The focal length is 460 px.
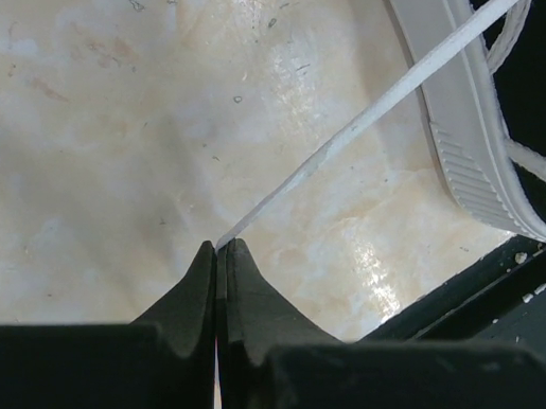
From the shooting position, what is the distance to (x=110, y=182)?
157 mm

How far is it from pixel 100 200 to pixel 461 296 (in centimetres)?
19.1

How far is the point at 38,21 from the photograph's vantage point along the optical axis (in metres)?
0.131

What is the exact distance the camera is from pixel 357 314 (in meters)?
0.223

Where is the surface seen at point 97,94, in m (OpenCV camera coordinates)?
(-0.058, -0.036, 0.145)

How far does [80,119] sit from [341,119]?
0.322 ft

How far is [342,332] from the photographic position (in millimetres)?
224

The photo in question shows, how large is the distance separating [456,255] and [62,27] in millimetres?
200

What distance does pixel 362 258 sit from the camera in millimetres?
212

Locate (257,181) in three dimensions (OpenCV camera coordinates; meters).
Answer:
(-0.007, -0.009, 0.178)

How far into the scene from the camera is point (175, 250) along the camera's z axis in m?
0.176

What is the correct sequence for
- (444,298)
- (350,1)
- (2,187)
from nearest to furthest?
(2,187) → (350,1) → (444,298)

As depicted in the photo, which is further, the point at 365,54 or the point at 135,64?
the point at 365,54

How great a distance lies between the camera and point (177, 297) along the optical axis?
9.5cm

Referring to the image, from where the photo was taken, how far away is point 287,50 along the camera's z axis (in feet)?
0.540

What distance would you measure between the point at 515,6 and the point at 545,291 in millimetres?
184

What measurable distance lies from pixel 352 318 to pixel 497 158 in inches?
3.83

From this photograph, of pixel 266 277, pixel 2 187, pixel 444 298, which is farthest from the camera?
pixel 444 298

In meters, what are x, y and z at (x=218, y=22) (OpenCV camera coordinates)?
(-0.019, -0.061, 0.152)

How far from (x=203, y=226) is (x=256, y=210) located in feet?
0.070

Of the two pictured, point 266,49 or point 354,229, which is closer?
point 266,49

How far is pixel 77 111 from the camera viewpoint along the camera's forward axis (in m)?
0.144

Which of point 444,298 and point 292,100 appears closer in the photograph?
point 292,100
